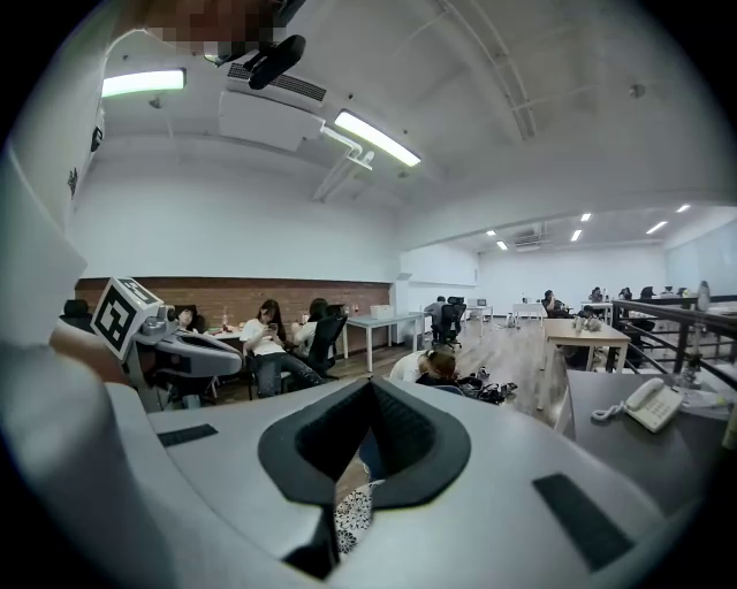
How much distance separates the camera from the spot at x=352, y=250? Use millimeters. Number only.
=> 3132
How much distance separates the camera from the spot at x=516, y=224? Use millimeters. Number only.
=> 2057
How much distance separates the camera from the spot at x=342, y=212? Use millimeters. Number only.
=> 2992
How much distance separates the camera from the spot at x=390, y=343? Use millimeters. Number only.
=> 3830
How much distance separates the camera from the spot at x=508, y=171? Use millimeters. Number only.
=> 1907
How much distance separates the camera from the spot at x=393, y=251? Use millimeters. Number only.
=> 3742
